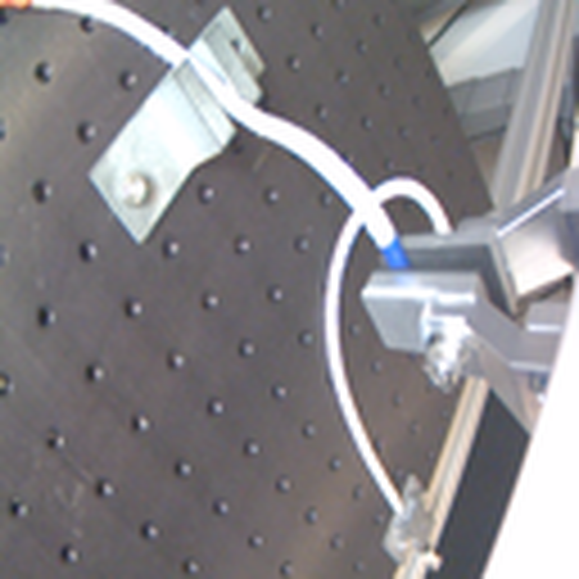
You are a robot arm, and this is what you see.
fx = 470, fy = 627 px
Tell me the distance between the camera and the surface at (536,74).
0.502 meters.
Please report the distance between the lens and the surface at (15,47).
0.155 meters.
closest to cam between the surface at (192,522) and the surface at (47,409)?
The surface at (47,409).
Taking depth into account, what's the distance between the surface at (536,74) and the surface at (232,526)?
0.519 meters.
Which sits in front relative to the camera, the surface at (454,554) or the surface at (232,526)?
The surface at (232,526).
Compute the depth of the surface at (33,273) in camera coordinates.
0.161 meters.
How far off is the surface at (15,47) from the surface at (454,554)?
0.437 meters.
